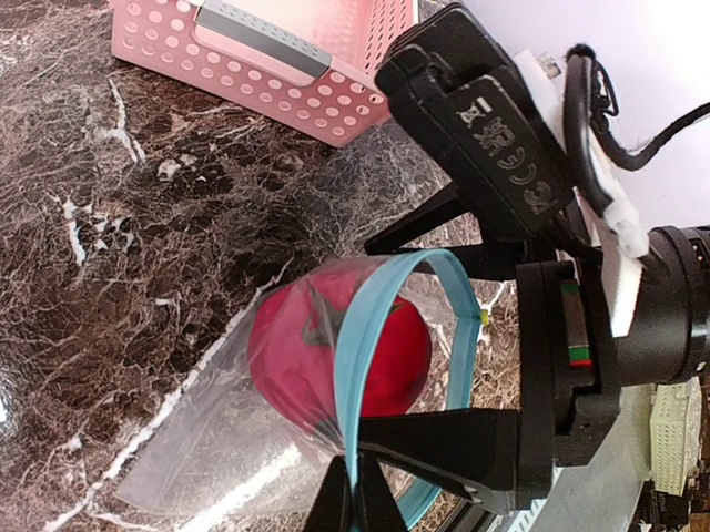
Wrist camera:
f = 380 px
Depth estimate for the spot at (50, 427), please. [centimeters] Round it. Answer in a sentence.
The range from the camera to the spot at (50, 427) is 14 centimeters.
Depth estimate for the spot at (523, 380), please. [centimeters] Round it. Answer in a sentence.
The range from the camera to the spot at (523, 380) is 9 centimeters.
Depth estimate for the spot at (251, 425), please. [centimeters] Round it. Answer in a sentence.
The range from the camera to the spot at (251, 425) is 20 centimeters.
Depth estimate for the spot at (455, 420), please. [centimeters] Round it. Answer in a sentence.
The range from the camera to the spot at (455, 420) is 9 centimeters.
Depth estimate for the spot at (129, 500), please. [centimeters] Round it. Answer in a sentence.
The range from the camera to the spot at (129, 500) is 15 centimeters.
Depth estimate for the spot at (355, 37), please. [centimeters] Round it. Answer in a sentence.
The range from the camera to the spot at (355, 37) is 34 centimeters.
